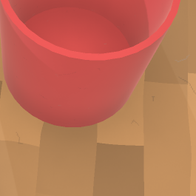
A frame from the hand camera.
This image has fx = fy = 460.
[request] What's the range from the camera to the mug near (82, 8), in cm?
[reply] ~28.4 centimetres
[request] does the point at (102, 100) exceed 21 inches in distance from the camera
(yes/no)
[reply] No
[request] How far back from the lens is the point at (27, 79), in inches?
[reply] ~8.6 inches
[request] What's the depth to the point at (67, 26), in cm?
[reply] ~27.7 centimetres
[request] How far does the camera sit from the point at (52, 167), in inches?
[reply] ~9.7 inches
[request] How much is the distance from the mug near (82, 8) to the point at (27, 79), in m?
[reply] ~0.084 metres
